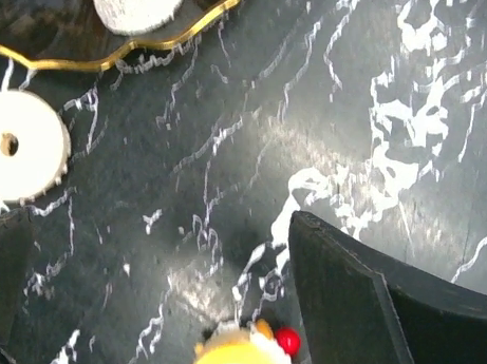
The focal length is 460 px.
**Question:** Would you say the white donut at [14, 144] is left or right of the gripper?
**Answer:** left

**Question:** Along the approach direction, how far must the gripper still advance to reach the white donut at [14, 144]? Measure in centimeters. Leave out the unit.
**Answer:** 12.3

